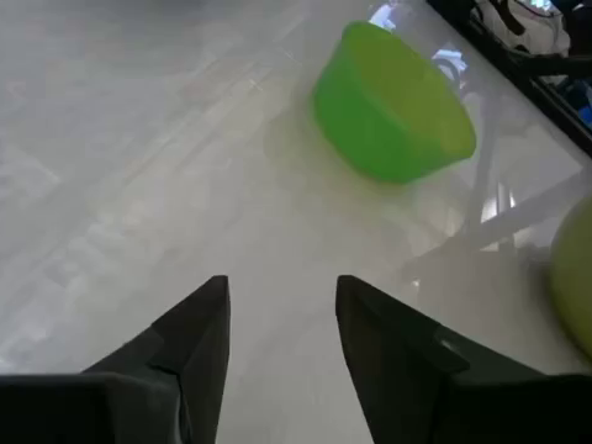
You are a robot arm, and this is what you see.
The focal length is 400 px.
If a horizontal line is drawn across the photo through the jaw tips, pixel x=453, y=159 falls above it.
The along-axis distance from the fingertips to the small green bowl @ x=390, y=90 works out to 25 centimeters.
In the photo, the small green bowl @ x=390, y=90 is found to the right of the gripper.
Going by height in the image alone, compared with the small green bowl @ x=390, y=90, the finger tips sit lower.
